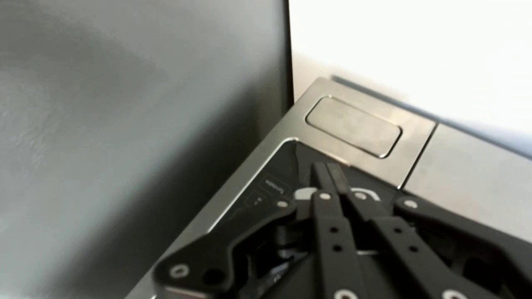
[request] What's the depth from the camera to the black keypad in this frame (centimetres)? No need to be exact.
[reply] Roughly 20 cm
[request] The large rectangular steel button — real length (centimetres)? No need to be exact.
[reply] Roughly 6 cm
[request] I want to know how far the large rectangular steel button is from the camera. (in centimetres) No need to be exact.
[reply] Roughly 22 cm
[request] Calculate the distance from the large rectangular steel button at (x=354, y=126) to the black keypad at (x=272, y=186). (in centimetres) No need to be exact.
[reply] Roughly 7 cm
